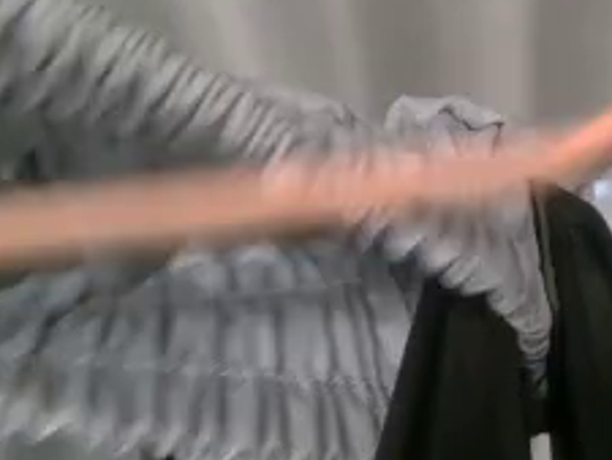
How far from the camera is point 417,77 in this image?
1.261 metres

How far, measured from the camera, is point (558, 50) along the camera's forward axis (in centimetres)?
114.0

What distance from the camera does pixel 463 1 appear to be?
3.721ft

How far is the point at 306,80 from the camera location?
133.8cm
